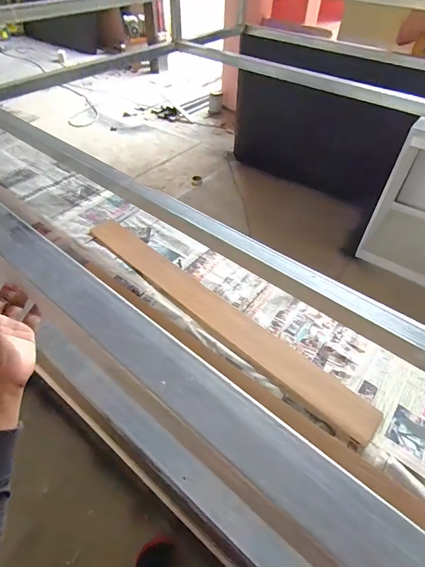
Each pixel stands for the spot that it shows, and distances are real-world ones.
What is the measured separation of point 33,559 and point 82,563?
0.507 ft

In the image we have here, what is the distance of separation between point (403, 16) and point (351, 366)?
1.950 metres

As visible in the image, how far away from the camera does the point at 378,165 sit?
1.815 meters

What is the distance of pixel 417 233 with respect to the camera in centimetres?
189.0

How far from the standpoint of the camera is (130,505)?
4.047ft

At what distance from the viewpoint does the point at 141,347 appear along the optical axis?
11.25 inches

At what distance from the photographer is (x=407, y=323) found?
2.029 ft

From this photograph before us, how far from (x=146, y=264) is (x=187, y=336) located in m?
0.248

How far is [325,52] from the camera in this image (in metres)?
2.211

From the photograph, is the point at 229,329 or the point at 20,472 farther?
the point at 20,472

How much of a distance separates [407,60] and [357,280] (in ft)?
3.983

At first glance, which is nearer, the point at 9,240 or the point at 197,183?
the point at 9,240

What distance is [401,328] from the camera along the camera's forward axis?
625mm

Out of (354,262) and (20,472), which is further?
(354,262)

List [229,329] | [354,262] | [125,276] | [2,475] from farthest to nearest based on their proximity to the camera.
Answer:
[354,262] > [125,276] > [229,329] > [2,475]

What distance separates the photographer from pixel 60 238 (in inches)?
36.74

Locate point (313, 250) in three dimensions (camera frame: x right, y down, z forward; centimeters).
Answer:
(66.4, -21.9, 218.8)

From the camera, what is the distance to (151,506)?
1.238 m

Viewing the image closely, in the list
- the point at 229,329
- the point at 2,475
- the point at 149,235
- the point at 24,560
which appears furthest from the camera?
the point at 24,560

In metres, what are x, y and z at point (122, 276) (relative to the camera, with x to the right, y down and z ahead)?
(-0.232, -0.019, 0.859)

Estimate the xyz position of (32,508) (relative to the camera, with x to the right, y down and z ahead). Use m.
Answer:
(-0.612, 0.765, 1.127)

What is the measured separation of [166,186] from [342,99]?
1.285m

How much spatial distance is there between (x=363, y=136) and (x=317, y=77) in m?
0.403
